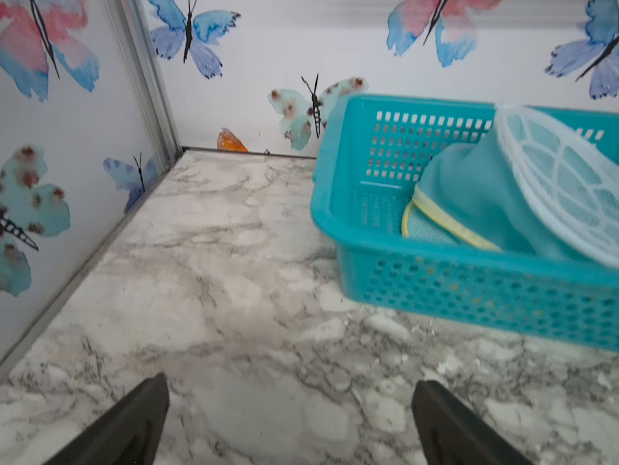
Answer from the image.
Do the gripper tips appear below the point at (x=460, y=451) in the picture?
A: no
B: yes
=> A: no
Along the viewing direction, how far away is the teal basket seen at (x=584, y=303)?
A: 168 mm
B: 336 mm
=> A: 168 mm
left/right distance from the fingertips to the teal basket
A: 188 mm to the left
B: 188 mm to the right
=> B: 188 mm to the right
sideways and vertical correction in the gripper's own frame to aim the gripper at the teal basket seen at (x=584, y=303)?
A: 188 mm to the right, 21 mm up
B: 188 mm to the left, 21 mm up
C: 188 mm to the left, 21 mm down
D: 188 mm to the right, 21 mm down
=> D: 188 mm to the right, 21 mm down
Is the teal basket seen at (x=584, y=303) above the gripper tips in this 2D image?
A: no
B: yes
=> B: yes
